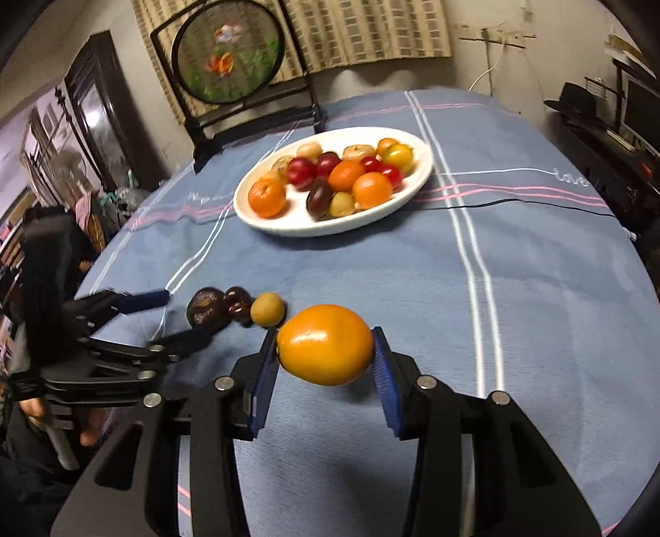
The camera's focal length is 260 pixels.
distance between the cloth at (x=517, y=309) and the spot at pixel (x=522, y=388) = 58 mm.
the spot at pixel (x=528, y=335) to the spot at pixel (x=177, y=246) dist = 402 mm.
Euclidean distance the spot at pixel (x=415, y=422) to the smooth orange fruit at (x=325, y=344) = 49 mm.
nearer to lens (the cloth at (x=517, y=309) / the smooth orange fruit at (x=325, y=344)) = The smooth orange fruit.
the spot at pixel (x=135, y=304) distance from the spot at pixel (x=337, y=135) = 371 mm.
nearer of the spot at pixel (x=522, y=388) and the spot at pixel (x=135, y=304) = The spot at pixel (x=522, y=388).
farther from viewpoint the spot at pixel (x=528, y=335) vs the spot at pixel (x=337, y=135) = The spot at pixel (x=337, y=135).
